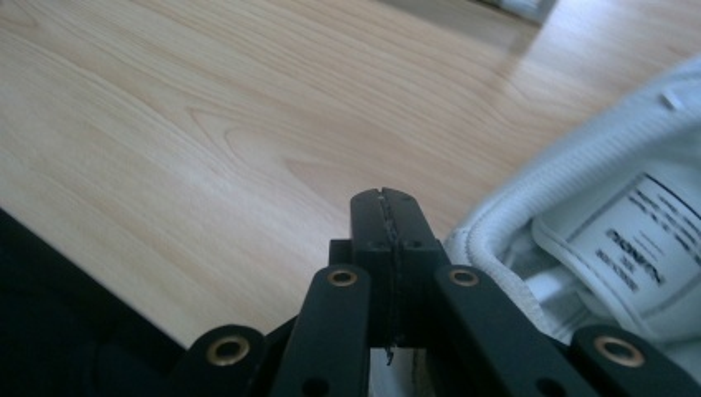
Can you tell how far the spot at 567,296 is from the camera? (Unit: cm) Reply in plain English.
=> The camera is separated from the spot at 567,296 by 16.0 centimetres.
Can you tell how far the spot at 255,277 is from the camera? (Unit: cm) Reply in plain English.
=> The distance between the lens and the spot at 255,277 is 17.3 centimetres.
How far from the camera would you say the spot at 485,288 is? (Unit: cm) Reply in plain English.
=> From the lens, the spot at 485,288 is about 6.9 centimetres away.
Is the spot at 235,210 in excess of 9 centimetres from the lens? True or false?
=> True.
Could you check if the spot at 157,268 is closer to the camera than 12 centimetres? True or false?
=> False.
